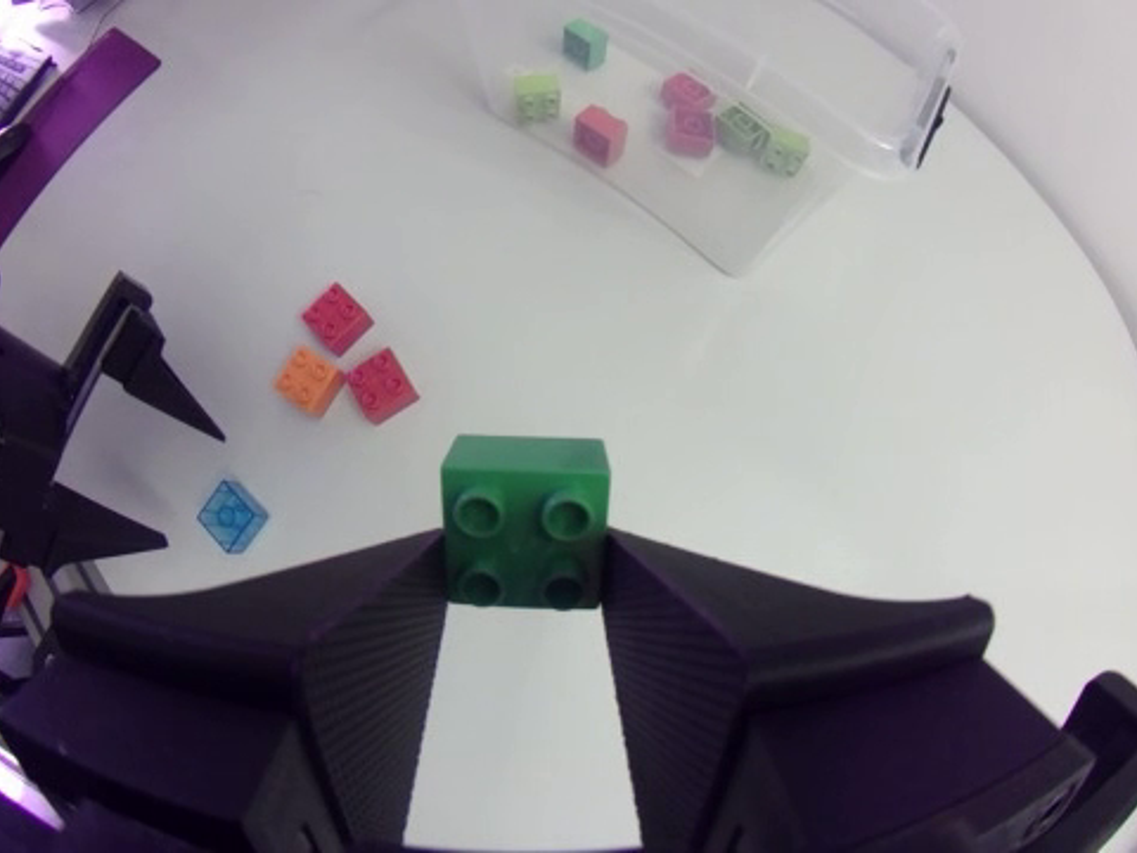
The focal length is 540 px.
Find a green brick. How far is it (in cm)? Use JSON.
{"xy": [527, 515], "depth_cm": 9.4}
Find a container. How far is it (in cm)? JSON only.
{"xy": [927, 107], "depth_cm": 18.3}
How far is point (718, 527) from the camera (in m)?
0.29
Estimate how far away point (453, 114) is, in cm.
36.8
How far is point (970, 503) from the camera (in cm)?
29.2
